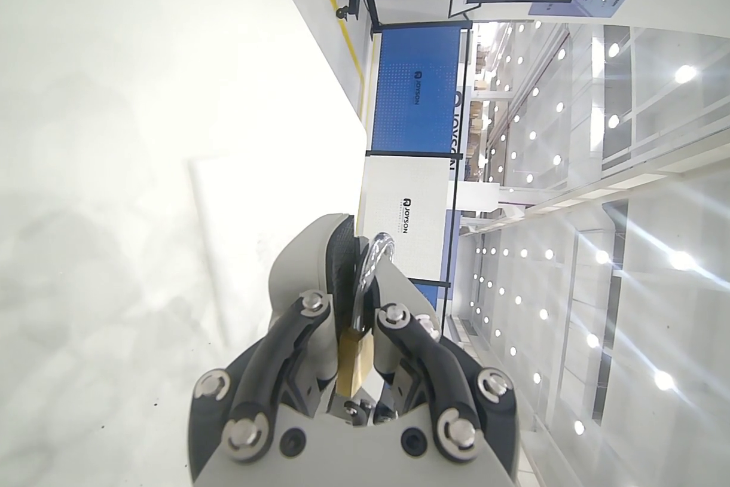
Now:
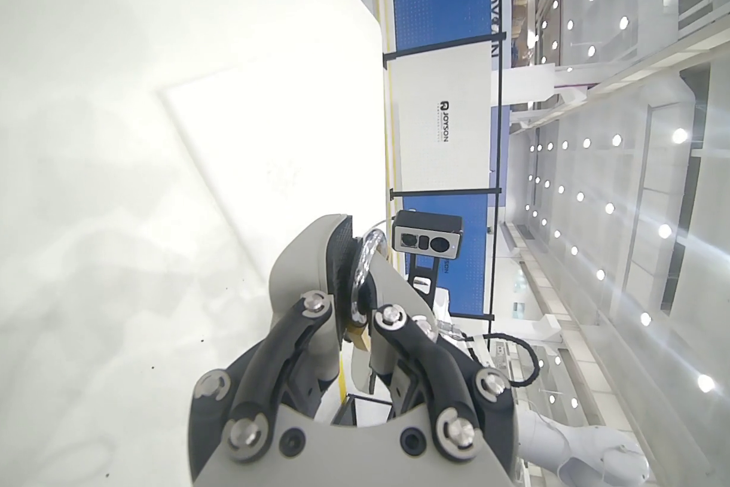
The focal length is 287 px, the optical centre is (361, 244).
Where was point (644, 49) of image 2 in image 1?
[573, 182]
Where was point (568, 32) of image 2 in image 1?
[511, 161]
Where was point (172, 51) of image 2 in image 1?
[209, 131]
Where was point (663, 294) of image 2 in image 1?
[594, 403]
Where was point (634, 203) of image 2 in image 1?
[564, 312]
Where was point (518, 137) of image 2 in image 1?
[466, 239]
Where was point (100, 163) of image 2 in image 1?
[123, 212]
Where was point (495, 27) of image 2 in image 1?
[454, 147]
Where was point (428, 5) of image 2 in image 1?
[403, 120]
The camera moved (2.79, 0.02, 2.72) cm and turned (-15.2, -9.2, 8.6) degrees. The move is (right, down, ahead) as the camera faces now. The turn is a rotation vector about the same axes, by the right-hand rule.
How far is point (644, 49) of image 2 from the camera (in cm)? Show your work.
Match in image 1: (573, 182)
Lens distortion: too large to triangulate
Estimated depth ≈ 334.8 cm
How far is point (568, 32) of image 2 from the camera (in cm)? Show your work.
Match in image 1: (511, 161)
Lens distortion: too large to triangulate
Estimated depth ≈ 496.6 cm
